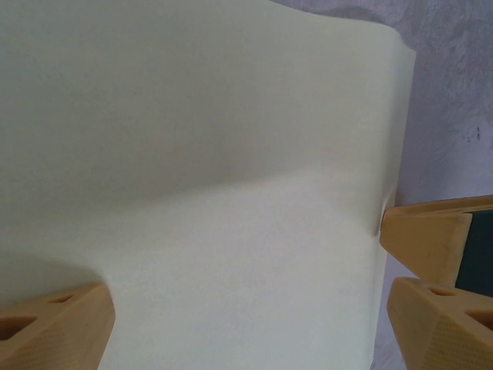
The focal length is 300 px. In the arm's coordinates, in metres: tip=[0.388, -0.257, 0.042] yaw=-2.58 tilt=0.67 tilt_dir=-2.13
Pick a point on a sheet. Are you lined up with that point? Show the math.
Sheet: at (232, 193)
Spot straight below the gripper: (208, 264)
Error right in the image ≈ 0.010 m
Error up in the image ≈ 0.027 m
Image right, in the arm's axes = (cos(yaw), sin(yaw)) = (cos(-2.58), sin(-2.58)) = (-0.846, -0.533)
Image up, in the arm's axes = (-sin(yaw), cos(yaw)) = (0.533, -0.846)
Move = error right × image right + error up × image up = 0.010 × (-0.846, -0.533) + 0.027 × (0.533, -0.846) = (0.006, -0.028) m
Goal = tip + move = (0.388, -0.257) + (0.006, -0.028) = (0.394, -0.285) m
Length of the move = √(0.006² + (-0.028)²) = 0.029 m
Lined up (within 0.02 m)? 0.029 ≥ 0.02, so no
